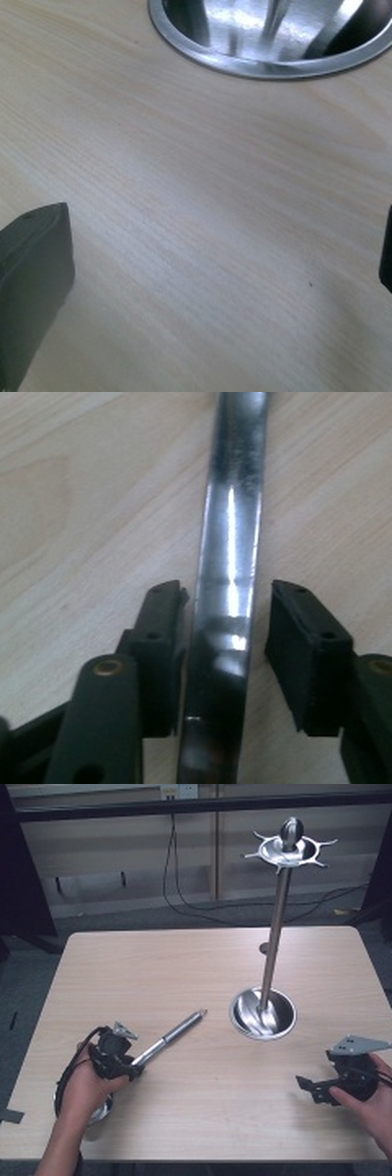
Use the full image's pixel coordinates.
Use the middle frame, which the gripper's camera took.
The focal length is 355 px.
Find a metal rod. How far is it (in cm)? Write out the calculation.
Pixel: (227, 546)
Edge pixels: (198, 585), (253, 591)
Size in pixels = sqrt((253 - 198)**2 + (591 - 585)**2) = 55 px
Physical size ~ 1.4 cm
Distance from the camera = focal length * physical size / size in pixels = 355 * 1.4 / 55 = 9.0 cm
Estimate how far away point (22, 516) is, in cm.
11.9
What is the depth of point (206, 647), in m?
0.088
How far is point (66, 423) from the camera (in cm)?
12.6
